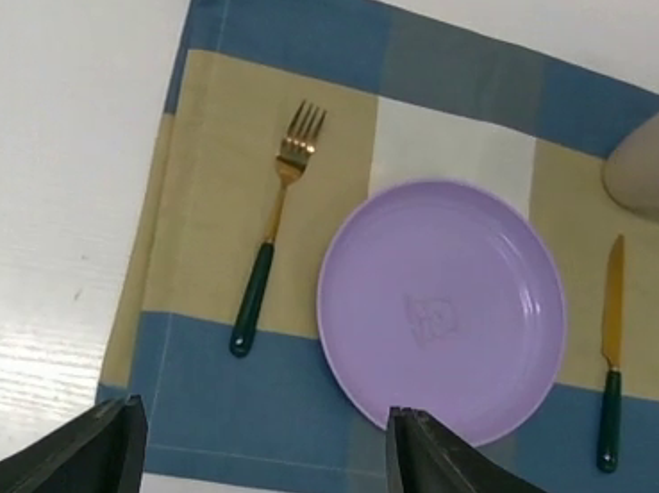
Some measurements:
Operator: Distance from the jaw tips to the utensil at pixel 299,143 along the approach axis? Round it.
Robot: approx. 36 centimeters
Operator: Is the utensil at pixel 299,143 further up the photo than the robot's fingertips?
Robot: yes
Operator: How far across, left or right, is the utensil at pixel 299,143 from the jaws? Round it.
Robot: right 1 centimeter
